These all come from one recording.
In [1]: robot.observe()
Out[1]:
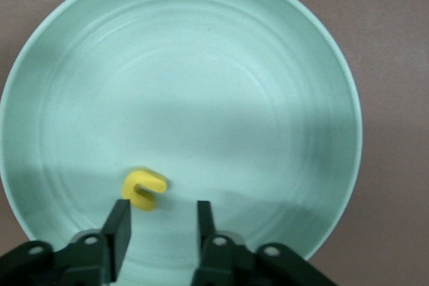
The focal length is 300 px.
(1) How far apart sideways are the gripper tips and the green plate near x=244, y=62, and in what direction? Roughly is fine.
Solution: 0.05 m right or so.
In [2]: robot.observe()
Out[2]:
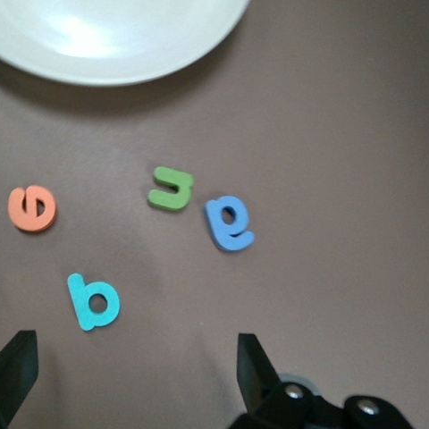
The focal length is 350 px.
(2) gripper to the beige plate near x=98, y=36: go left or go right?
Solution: My answer: left.
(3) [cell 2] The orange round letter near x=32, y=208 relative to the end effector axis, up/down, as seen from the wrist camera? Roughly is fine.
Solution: Approximately 0.06 m up.
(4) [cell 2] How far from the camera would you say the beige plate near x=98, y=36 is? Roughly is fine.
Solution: Roughly 0.22 m from the viewpoint.
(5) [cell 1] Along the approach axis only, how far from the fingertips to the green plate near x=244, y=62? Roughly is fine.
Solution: 0.02 m from the fingertips.
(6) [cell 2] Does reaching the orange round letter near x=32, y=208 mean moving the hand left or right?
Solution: Left for the orange round letter near x=32, y=208.
